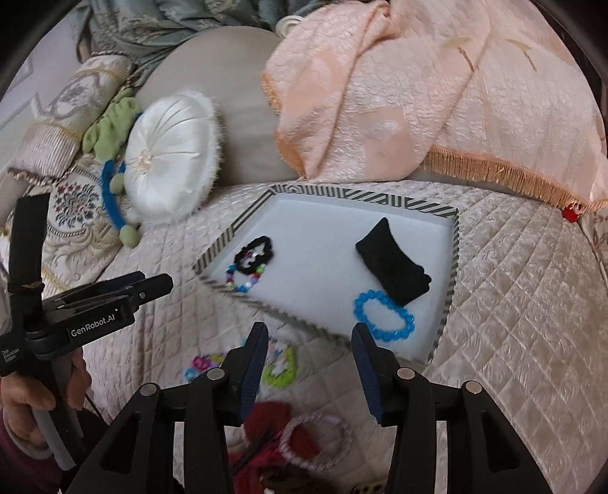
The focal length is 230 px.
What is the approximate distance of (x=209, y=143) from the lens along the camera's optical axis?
0.453 meters

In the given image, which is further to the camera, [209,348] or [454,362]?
[209,348]

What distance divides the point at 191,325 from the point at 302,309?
0.538ft

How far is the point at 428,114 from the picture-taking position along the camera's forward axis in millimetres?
288

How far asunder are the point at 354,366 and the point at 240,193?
0.495m

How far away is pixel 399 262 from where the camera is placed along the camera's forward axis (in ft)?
0.802

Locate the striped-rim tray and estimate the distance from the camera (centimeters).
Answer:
(266, 306), 25.1 centimeters

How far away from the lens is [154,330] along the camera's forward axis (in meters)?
0.308

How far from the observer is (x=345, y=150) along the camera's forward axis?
42.4cm

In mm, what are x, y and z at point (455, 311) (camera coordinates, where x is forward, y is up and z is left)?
(221, -46, -168)

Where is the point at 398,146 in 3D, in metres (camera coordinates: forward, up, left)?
(0.355, 0.222, -0.167)

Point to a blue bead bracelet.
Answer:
(383, 319)

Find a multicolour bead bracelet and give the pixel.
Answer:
[243,279]

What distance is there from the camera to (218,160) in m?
0.476

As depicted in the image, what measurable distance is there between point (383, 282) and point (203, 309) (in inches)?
9.70

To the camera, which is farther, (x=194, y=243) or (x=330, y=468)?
(x=194, y=243)

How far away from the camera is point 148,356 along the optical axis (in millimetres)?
273

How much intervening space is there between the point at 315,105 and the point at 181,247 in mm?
395

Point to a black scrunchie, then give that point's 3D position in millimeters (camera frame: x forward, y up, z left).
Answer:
(254,255), at (347, 21, 78)

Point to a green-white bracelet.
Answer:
(281, 366)

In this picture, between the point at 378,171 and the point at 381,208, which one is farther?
the point at 378,171

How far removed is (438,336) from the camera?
0.182 meters

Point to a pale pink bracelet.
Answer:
[315,440]
